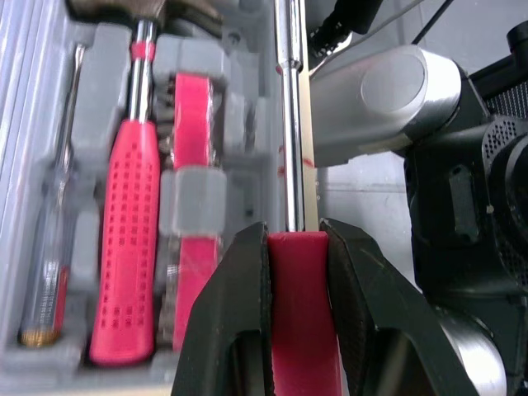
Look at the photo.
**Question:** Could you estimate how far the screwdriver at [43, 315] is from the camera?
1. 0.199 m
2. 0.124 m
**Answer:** 2

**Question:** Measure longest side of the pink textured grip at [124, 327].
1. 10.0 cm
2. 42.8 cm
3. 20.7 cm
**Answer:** 1

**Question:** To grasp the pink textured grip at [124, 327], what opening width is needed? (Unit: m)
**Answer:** 0.021 m

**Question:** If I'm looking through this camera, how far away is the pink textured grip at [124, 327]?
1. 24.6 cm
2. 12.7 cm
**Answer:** 2

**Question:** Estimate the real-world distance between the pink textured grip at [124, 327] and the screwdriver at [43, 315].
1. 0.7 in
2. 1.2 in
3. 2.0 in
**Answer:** 2

